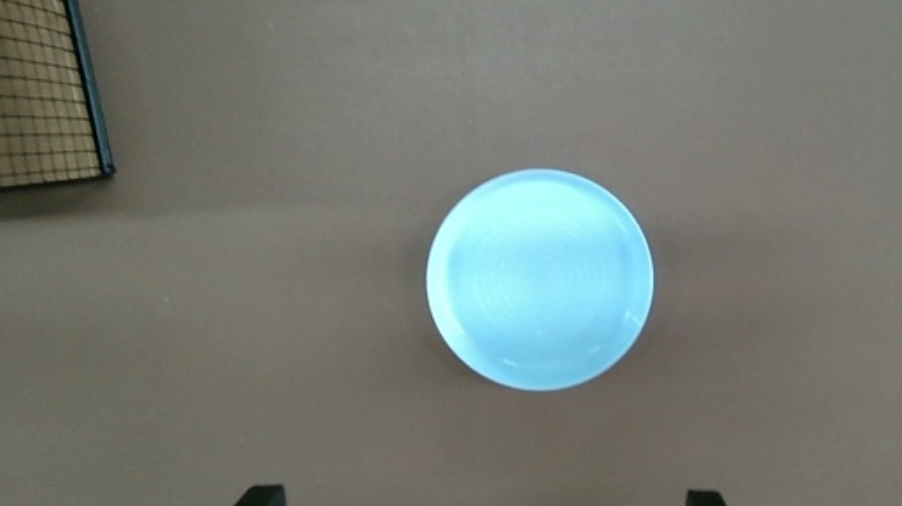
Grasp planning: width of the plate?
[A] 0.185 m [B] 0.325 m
[A]

